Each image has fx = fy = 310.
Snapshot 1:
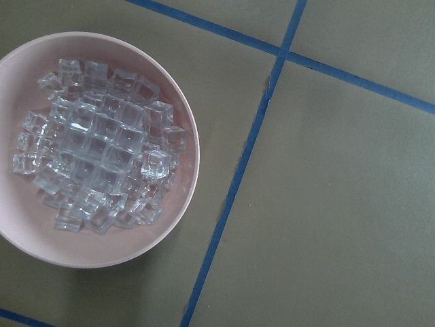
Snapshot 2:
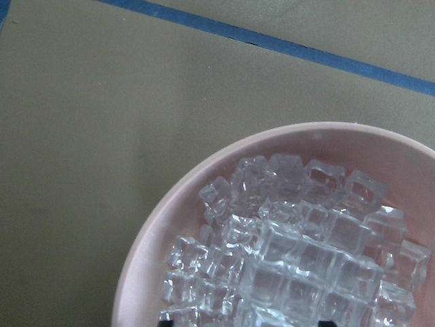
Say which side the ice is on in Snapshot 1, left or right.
Left
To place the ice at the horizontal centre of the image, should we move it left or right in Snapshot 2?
Left
